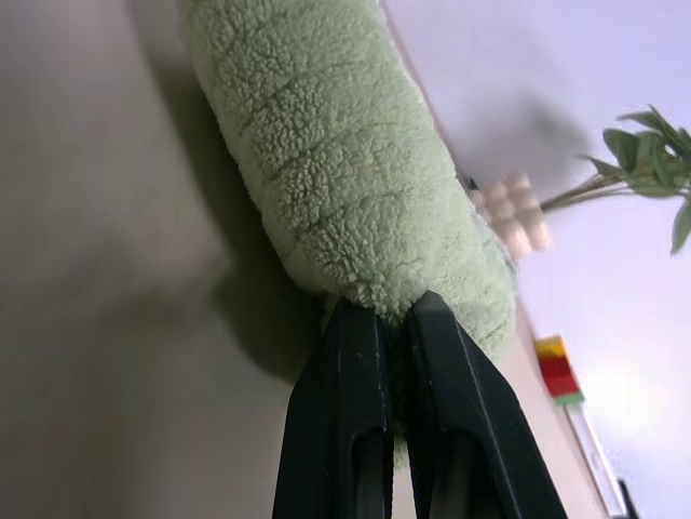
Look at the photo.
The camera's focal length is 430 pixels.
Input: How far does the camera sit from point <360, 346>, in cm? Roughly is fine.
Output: 7 cm
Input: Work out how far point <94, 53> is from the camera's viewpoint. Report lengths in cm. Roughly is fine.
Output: 9 cm
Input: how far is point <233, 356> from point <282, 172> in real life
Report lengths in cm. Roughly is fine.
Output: 4 cm
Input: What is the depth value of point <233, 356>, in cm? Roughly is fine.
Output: 8 cm
